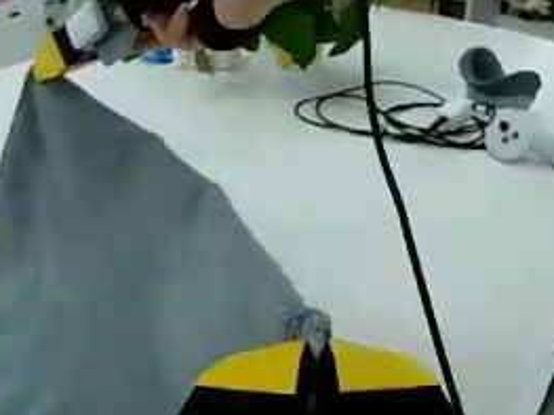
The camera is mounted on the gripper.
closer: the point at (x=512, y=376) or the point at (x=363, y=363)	point at (x=363, y=363)
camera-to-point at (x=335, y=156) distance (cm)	57
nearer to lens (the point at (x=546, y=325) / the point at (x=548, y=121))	point at (x=546, y=325)
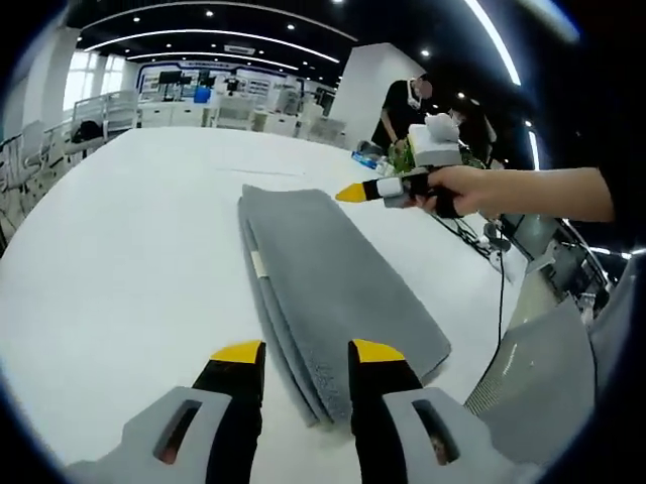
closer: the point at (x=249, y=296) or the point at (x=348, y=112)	point at (x=249, y=296)
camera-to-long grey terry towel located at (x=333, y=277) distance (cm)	26
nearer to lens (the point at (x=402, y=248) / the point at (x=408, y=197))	point at (x=408, y=197)
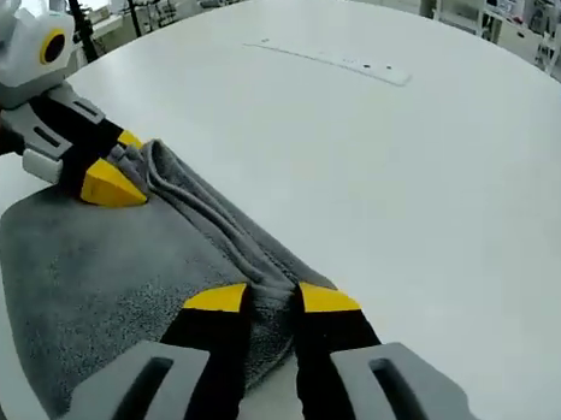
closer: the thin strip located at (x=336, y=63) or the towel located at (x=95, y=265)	towel
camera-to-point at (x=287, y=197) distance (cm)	18
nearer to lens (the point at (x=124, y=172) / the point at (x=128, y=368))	point at (x=128, y=368)
